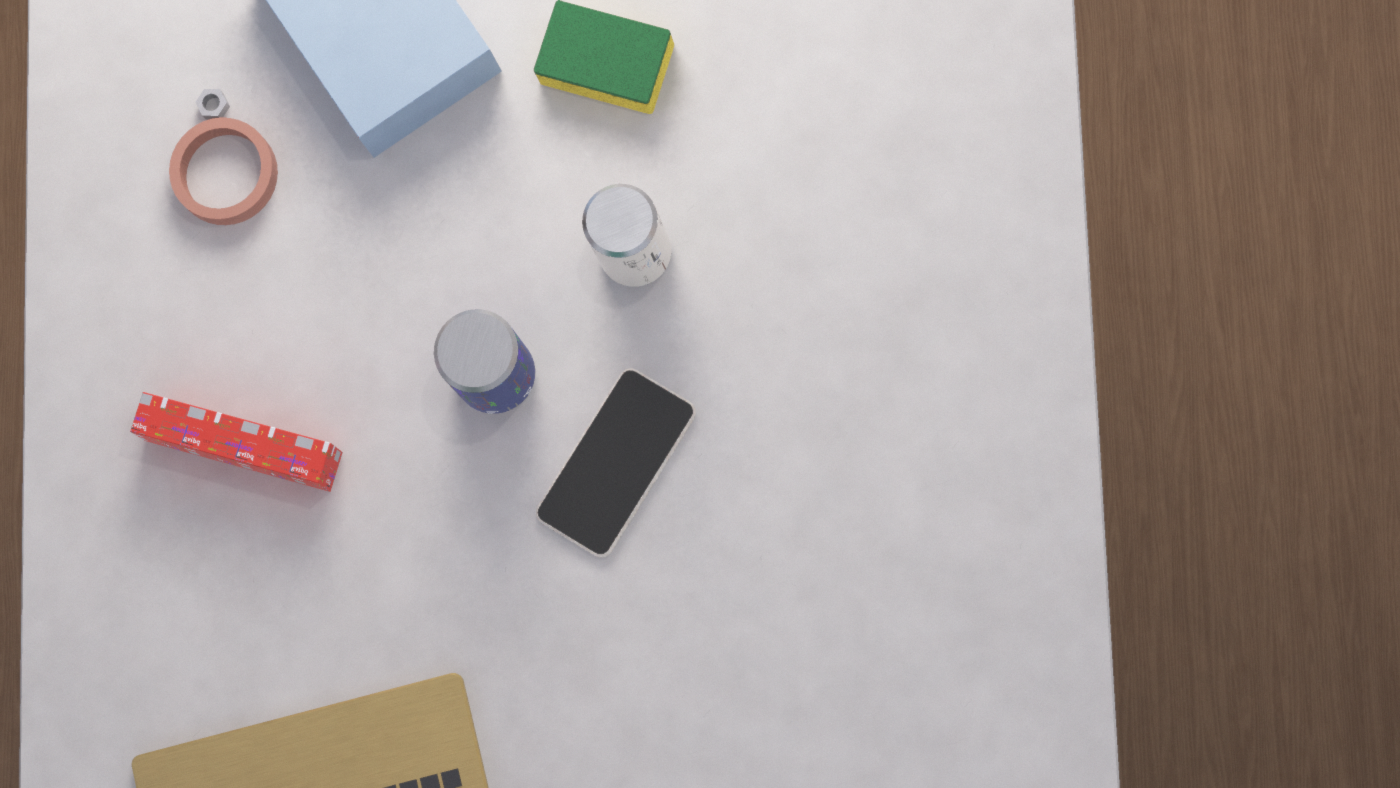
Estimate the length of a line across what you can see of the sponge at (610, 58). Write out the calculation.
Physical size ≈ 11.6 cm
Edges: (543, 40), (665, 73)
Size in the image = sqrt((665 - 543)^2 + (73 - 40)^2) = 126 px
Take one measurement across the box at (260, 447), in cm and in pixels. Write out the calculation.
Physical size ≈ 18.7 cm
Edges: (136, 413), (336, 469)
Size in the image = sqrt((336 - 136)^2 + (469 - 413)^2) = 208 px
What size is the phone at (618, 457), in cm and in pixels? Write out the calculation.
Physical size ≈ 16.1 cm
Edges: (568, 539), (663, 386)
Size in the image = sqrt((663 - 568)^2 + (539 - 386)^2) = 180 px
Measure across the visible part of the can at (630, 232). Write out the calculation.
Physical size ≈ 6.4 cm
Edges: (594, 251), (660, 218)
Size in the image = sqrt((660 - 594)^2 + (251 - 218)^2) = 74 px
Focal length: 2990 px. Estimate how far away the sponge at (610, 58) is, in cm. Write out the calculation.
Distance = focal length * physical size / size in the image = 2990 * 11.6 / 126 = 275.3 cm
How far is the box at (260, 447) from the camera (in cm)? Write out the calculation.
Distance = focal length * physical size / size in the image = 2990 * 18.7 / 208 = 268.8 cm
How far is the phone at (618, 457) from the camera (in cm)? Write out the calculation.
Distance = focal length * physical size / size in the image = 2990 * 16.1 / 180 = 267.4 cm
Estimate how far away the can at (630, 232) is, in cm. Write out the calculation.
Distance = focal length * physical size / size in the image = 2990 * 6.4 / 74 = 258.6 cm
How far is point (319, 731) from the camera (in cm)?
263.6
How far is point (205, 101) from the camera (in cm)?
276.3
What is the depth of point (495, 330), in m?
2.59
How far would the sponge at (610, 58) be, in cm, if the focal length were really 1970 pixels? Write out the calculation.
Distance = focal length * physical size / size in the image = 1970 * 11.6 / 126 = 181.4 cm
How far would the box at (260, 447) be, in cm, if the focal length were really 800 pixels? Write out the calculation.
Distance = focal length * physical size / size in the image = 800 * 18.7 / 208 = 71.9 cm
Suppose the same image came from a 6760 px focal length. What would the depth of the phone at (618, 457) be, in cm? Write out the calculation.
Distance = focal length * physical size / size in the image = 6760 * 16.1 / 180 = 604.6 cm
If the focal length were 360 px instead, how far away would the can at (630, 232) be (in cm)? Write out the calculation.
Distance = focal length * physical size / size in the image = 360 * 6.4 / 74 = 31.1 cm
